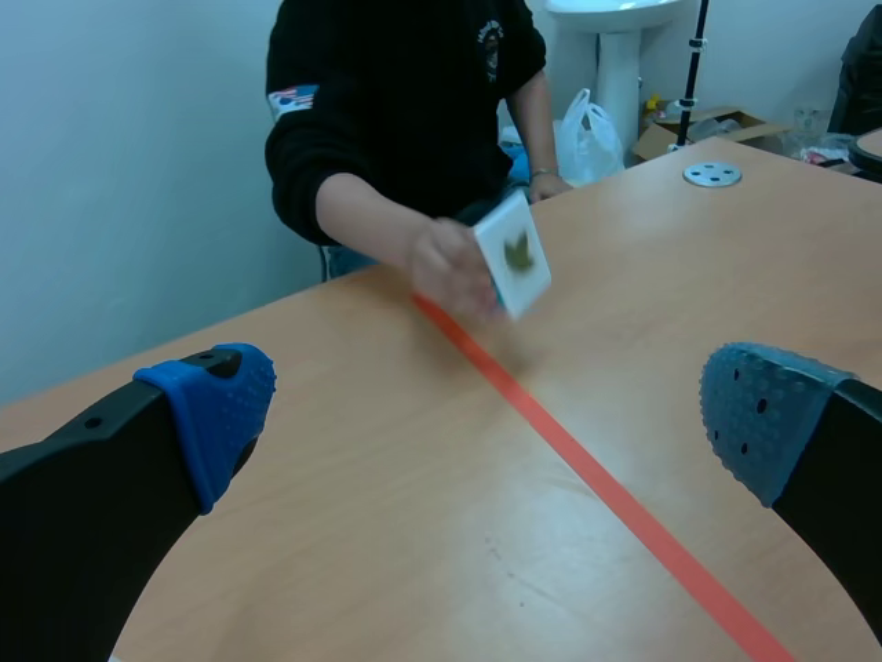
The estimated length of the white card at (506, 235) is 3.6 in.
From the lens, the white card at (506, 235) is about 17.7 in away.
